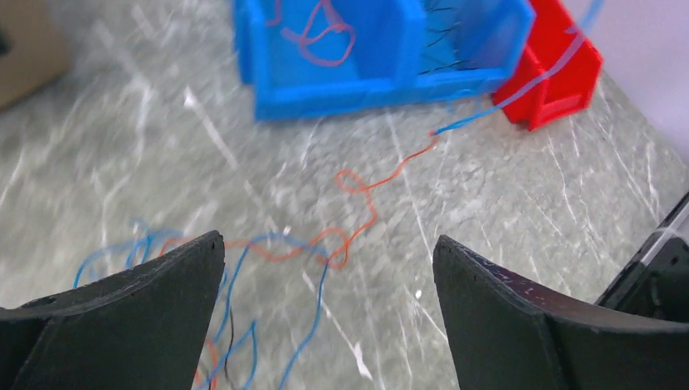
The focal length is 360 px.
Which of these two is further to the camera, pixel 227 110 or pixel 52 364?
pixel 227 110

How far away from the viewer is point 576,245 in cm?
43.4

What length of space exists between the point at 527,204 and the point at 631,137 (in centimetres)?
26.1

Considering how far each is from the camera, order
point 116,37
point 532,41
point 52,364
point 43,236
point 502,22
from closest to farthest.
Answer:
point 52,364 < point 43,236 < point 116,37 < point 502,22 < point 532,41

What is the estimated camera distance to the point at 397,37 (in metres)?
0.344

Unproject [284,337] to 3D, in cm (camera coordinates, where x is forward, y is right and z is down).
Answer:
(30.3, -5.1, 12.1)

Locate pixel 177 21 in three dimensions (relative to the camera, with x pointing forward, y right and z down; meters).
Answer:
(0.387, -0.180, -0.188)

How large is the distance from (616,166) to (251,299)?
525 millimetres

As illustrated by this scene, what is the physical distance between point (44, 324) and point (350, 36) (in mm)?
431

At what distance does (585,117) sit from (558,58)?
103 mm

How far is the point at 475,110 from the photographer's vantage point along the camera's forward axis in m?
0.467

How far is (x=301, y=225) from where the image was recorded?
0.344m

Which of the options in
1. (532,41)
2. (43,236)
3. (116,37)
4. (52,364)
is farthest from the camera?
(532,41)

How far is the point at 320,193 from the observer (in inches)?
14.24

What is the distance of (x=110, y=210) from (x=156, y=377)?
0.838 feet

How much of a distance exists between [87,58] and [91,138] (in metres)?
0.088

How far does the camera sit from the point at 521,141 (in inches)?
18.55

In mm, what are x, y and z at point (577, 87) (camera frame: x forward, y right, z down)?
(483, 315, -144)

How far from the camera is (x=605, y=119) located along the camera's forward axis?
540 mm

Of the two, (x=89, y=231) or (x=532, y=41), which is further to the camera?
(x=532, y=41)

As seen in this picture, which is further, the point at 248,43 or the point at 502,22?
the point at 502,22

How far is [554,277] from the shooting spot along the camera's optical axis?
40.6cm

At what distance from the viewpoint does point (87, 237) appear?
0.945 feet
